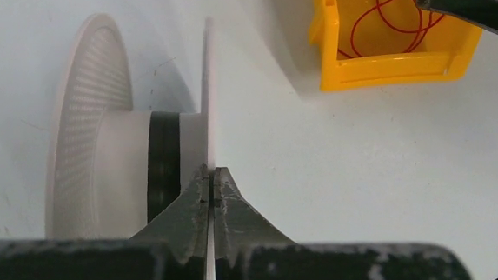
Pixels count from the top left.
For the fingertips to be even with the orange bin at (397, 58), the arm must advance 15.3 cm.
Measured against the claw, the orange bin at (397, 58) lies right.
